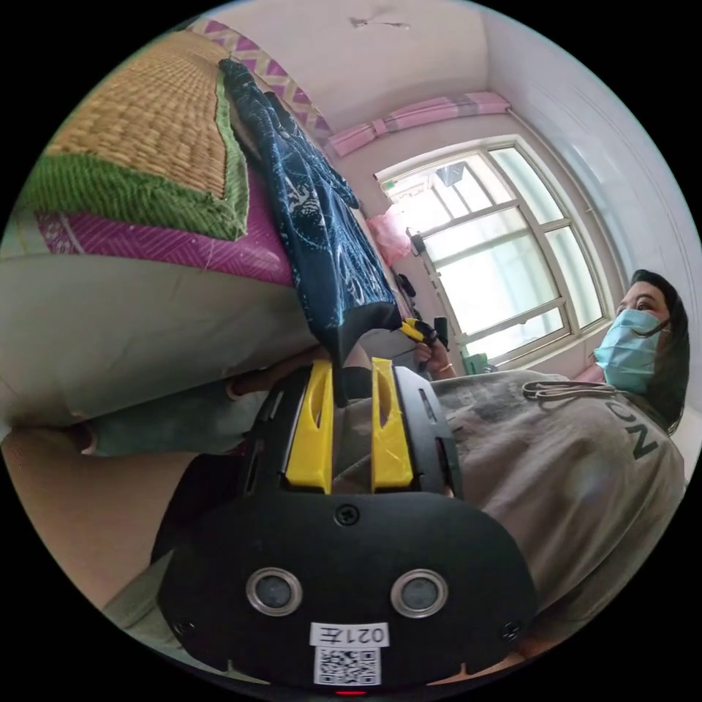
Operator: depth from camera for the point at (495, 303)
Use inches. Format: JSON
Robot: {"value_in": 78.9}
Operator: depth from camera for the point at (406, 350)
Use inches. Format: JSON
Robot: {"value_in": 84.6}
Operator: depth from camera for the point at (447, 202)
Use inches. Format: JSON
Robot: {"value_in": 76.1}
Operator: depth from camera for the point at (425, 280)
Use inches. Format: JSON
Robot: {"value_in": 80.0}
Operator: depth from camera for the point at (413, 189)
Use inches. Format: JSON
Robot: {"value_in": 77.9}
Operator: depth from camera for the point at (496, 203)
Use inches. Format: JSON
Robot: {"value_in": 68.0}
